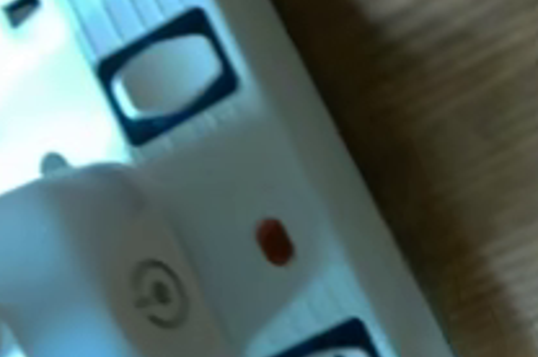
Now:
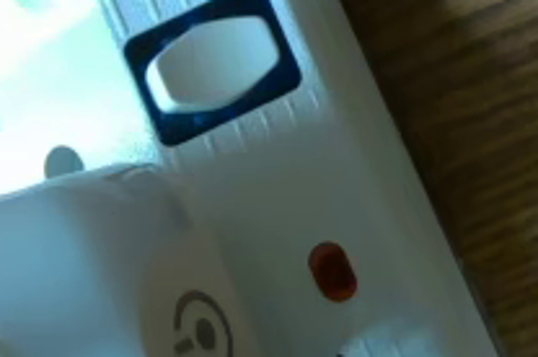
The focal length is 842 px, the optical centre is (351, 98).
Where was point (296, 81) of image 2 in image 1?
[235, 86]
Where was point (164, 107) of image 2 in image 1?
[129, 114]
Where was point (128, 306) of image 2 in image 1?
[95, 273]
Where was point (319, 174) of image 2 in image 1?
[259, 162]
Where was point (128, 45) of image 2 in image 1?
[97, 64]
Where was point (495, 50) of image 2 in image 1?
[407, 48]
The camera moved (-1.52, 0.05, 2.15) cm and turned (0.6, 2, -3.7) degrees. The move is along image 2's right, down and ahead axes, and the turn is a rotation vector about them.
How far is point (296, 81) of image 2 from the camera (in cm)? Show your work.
Match in image 1: (235, 86)
Lens distortion: small
With the camera's turn undone = (235, 86) rotated by (-0.6, -2, 3.7) degrees = (206, 86)
Shift in x = 206 - 296 = -90 px
Pixels from centre = 206 - 351 = -145 px
Depth = (focal length × move right - pixels from centre × move ahead) / shift = (842 × (-1.52) - (-145) × 2.15) / (-90) = (-1279.84 - (-311.75)) / (-90) = -968.09 / (-90) = 10.8 cm
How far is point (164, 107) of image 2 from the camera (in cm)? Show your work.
Match in image 1: (129, 114)
Lens distortion: small
With the camera's turn undone = (129, 114) rotated by (-0.6, -2, 3.7) degrees = (96, 108)
Shift in x = 96 - 164 = -68 px
Pixels from centre = 96 - 351 = -255 px
Depth = (focal length × move right - pixels from centre × move ahead) / shift = (842 × (-1.52) - (-255) × 2.15) / (-68) = (-1279.84 - (-548.25)) / (-68) = -731.59 / (-68) = 10.8 cm
